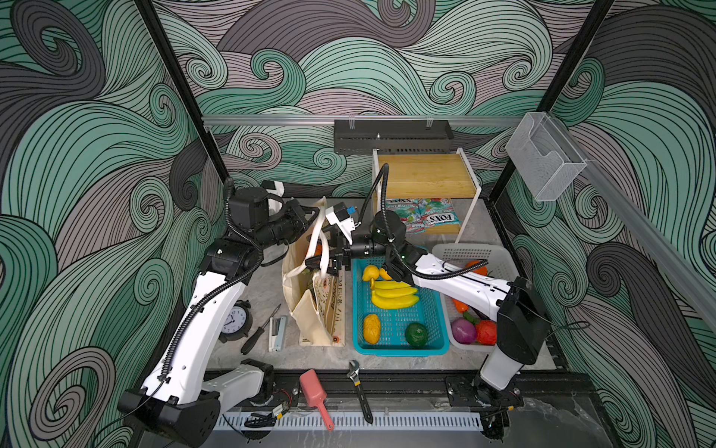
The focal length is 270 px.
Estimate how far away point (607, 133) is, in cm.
72.2
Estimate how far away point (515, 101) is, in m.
0.932
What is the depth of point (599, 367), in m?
0.750
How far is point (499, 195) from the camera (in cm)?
122.6
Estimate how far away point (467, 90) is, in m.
0.910
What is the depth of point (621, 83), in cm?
68.8
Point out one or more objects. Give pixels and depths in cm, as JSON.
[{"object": "purple toy onion", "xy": [464, 331], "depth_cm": 79.7}, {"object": "green toy avocado", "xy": [416, 333], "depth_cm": 80.5}, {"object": "black adjustable wrench", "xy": [353, 372], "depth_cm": 77.5}, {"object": "black handled screwdriver", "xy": [258, 333], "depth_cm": 84.5}, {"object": "white slotted cable duct", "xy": [468, 421], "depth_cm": 71.2}, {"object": "yellow toy potato fruit", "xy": [372, 327], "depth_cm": 81.9}]
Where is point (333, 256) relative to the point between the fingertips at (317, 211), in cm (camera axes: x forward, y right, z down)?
-10.2, 4.5, 9.8
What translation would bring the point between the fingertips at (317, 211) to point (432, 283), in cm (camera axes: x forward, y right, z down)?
-12.0, 24.9, 15.2
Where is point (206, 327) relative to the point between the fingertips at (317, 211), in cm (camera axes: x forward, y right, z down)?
-27.0, -13.2, 18.4
